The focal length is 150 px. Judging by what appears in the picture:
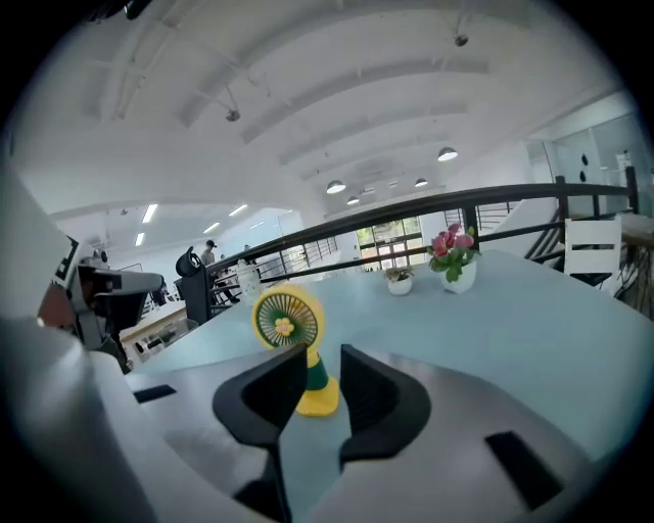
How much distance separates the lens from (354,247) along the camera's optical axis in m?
6.256

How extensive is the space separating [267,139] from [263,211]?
2.603m

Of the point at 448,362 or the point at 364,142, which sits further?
the point at 364,142

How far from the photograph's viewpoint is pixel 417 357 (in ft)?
0.632

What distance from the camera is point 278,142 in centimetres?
298.3

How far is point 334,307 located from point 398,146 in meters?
5.450

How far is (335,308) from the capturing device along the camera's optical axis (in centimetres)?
41.3

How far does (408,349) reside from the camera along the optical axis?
0.692 ft

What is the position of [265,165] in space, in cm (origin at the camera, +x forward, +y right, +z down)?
(334.0, -155.2, -254.7)

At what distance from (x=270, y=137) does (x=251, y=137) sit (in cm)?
41.0

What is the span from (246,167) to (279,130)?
42.57 inches

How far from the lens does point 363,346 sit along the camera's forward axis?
249 mm

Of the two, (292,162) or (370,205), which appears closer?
(292,162)

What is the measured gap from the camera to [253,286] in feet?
1.923

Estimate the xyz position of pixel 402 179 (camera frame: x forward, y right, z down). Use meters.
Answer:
(4.928, 2.782, -3.240)

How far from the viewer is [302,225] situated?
5109 mm

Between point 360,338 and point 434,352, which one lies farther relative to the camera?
point 360,338
